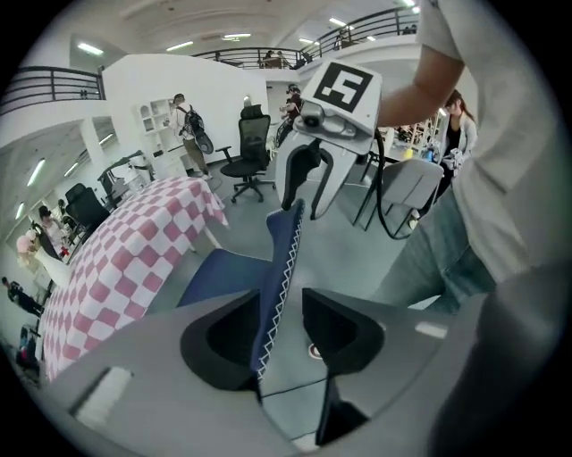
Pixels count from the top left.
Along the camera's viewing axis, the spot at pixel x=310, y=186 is 73 inches out.
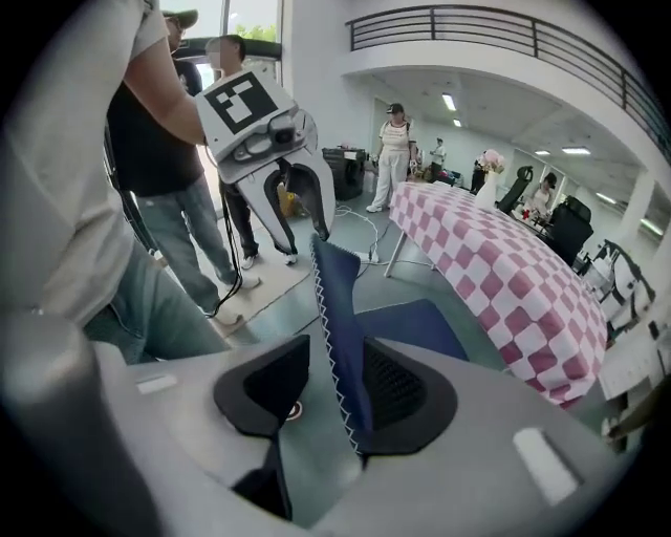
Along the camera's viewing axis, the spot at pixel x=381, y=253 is 60 inches out.
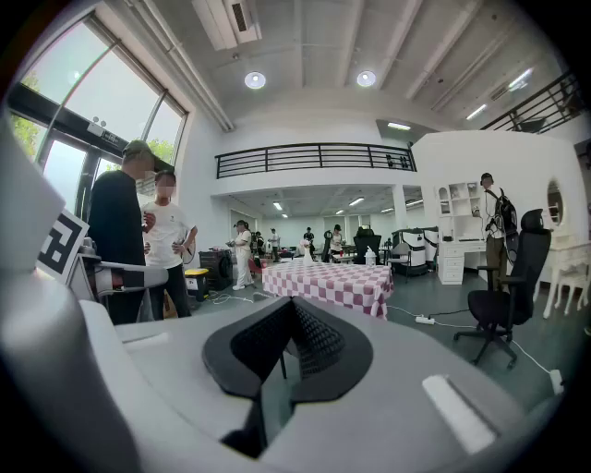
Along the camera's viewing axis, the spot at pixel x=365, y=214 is 239 inches out.
